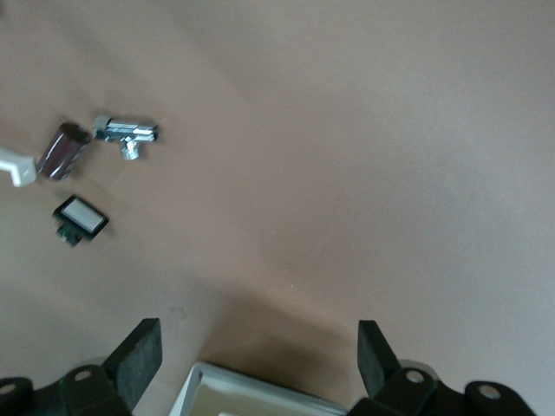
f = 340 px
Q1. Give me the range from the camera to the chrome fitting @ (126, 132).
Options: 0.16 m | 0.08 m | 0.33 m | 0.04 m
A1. 0.33 m

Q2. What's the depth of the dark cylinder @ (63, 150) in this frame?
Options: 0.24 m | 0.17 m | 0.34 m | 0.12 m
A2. 0.34 m

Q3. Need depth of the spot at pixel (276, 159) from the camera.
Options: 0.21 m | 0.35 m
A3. 0.35 m

